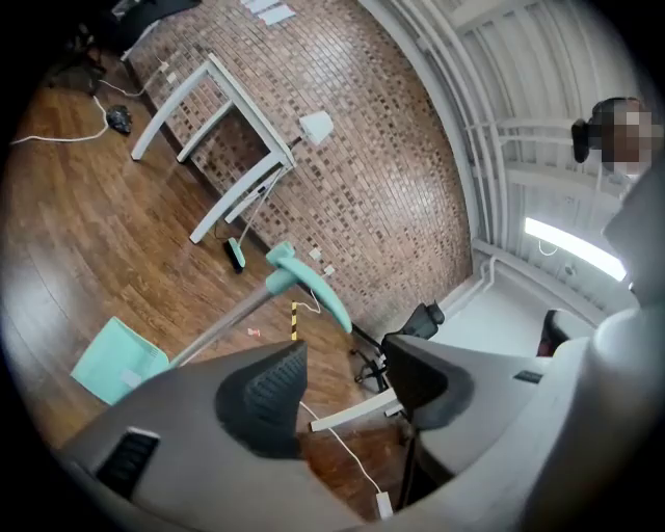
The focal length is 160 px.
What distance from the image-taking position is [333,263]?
1627 mm

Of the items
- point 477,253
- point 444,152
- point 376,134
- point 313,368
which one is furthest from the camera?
point 477,253

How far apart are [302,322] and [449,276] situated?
2.327 meters

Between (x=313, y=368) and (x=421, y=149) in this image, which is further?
(x=421, y=149)

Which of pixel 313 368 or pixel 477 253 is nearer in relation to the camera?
pixel 313 368

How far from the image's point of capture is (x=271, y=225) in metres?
1.303

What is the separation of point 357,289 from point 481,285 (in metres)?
2.072

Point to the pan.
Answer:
[117,358]

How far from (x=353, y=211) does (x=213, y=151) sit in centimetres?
132.0

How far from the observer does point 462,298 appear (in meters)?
2.070

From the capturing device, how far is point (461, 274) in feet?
7.627

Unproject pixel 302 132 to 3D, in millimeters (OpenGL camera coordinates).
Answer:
(-299, 1037, -1020)

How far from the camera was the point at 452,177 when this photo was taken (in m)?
1.481

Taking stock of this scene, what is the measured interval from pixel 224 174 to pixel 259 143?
365 mm

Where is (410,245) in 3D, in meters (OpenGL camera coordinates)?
(0.842, 0.196, -1.771)

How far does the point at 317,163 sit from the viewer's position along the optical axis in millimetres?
1165

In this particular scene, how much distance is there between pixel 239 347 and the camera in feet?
1.954

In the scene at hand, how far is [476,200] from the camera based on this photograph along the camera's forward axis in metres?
1.698

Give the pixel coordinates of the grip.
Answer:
(308, 284)
